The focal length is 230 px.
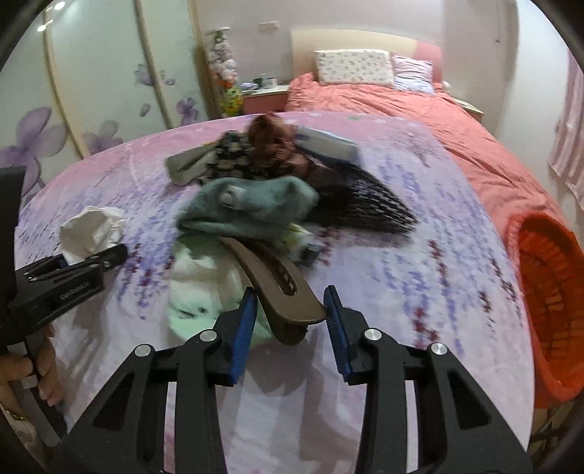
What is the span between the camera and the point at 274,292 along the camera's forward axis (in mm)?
118

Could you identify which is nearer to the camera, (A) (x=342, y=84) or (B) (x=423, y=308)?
(B) (x=423, y=308)

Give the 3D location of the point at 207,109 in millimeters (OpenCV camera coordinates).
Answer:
(-848, -1279, 1882)

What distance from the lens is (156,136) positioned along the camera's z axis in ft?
1.371

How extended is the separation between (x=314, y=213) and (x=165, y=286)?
13.7 cm

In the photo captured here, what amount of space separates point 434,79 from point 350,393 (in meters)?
2.502

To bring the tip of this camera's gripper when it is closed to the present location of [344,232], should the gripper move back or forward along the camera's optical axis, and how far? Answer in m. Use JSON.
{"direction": "forward", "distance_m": 0.048}

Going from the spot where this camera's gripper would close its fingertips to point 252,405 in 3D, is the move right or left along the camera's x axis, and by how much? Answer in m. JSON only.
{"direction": "left", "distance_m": 0.023}

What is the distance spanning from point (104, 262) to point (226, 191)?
0.116 m

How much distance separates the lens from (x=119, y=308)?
0.470 ft

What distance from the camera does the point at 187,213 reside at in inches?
6.13

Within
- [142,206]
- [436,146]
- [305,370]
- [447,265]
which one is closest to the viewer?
[305,370]

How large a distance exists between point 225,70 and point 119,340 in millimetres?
2190

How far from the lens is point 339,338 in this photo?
80mm

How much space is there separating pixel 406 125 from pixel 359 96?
4.091 feet

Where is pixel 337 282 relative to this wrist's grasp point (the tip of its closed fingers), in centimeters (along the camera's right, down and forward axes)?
(3.0, -0.6, 2.0)

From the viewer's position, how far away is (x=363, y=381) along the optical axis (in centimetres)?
6.3

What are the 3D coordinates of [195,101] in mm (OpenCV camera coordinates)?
(-875, -1240, 1646)

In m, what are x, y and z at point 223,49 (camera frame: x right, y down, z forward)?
(-0.603, -1.656, 1.404)

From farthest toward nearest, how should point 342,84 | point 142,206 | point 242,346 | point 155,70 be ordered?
point 342,84 > point 155,70 > point 142,206 > point 242,346

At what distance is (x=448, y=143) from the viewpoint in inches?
32.40

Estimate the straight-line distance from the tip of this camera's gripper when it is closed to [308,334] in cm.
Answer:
2.4

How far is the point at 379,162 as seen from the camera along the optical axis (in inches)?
9.59

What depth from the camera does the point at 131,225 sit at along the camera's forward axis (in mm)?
212

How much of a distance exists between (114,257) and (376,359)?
0.652ft

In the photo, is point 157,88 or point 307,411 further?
point 157,88

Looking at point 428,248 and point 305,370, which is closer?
point 305,370
